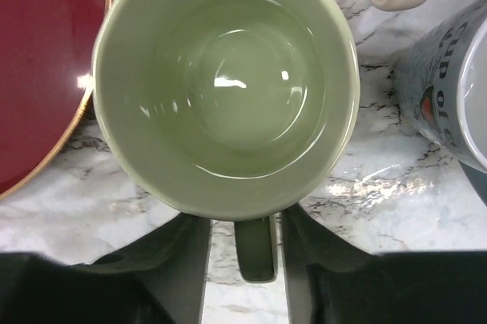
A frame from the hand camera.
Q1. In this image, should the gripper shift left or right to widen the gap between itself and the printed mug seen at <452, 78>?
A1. Left.

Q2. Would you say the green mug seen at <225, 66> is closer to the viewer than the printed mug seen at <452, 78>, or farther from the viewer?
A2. Farther.

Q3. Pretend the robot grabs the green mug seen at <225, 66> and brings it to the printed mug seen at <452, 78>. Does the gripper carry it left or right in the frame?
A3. Right.

